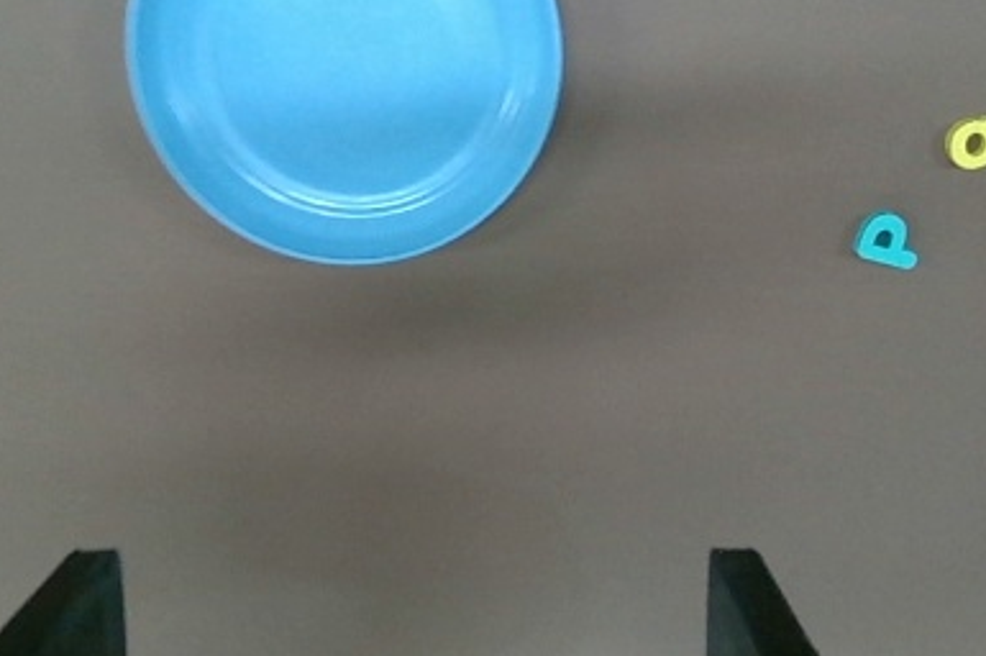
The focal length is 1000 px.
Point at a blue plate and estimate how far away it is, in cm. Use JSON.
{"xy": [341, 47], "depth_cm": 47.3}
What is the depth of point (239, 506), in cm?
53.9
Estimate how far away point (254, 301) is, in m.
0.509
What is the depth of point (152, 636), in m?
0.560
